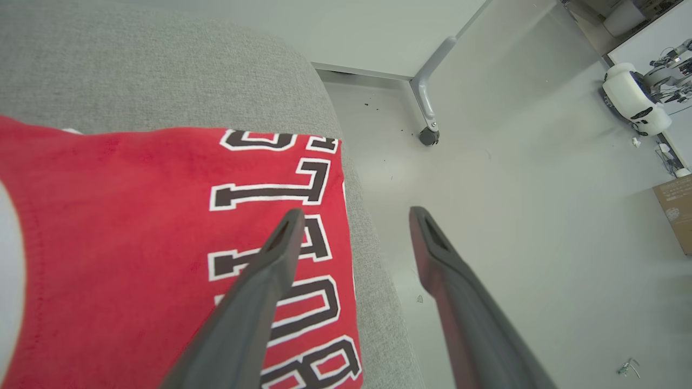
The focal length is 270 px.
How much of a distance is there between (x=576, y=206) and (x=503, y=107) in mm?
575

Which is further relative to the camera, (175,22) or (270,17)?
(270,17)

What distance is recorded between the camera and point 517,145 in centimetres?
120.0

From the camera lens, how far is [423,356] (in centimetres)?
60.1

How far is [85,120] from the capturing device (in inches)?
6.42

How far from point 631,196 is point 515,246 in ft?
3.79

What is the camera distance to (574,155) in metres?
1.42

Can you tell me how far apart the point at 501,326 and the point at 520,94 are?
176.2cm

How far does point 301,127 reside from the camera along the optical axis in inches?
9.91

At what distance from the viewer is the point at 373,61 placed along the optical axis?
0.76m

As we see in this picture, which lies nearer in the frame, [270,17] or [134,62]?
[134,62]

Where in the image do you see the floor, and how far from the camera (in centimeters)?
[513, 216], 97.6 centimeters

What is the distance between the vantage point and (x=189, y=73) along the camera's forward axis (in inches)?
8.43

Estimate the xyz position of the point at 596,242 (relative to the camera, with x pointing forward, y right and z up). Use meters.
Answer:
(1.144, 1.121, -0.220)

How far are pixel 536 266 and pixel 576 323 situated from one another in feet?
0.78

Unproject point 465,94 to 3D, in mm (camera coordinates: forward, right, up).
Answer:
(1200, 549, 452)

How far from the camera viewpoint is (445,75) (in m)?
1.20

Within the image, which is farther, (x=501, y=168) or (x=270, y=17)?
(x=501, y=168)
